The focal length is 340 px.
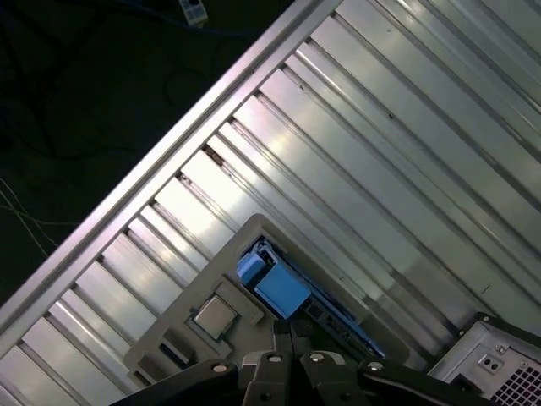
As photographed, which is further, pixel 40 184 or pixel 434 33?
pixel 40 184

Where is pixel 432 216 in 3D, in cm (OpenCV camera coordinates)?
(17.5, 1.1, 35.6)

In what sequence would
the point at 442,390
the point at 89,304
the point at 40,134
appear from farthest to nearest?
the point at 40,134, the point at 89,304, the point at 442,390

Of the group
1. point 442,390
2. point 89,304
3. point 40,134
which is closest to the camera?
point 442,390

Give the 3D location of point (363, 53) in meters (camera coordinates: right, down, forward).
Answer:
(0.104, -0.166, 0.362)

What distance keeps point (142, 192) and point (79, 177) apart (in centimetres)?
98.6

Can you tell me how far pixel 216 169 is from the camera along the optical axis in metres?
0.355

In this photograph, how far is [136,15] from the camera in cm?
117.6

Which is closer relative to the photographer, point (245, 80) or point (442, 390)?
point (442, 390)

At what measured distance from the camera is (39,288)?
34.7cm

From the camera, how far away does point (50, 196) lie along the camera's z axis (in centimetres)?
117.5

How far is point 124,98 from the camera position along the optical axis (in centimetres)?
118.2

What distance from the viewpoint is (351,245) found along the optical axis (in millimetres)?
354

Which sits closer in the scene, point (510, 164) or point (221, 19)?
point (510, 164)

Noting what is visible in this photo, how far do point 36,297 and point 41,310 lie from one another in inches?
0.65

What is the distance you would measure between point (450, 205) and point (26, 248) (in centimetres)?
134.1

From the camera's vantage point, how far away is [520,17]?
366 millimetres

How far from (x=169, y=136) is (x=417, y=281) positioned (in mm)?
304

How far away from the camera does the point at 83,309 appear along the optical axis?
13.70 inches

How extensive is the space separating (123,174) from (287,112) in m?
0.975

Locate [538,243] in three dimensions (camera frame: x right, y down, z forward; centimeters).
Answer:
(29.1, 3.9, 35.7)

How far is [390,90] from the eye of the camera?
1.186ft

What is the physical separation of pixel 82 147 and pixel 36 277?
97.0cm
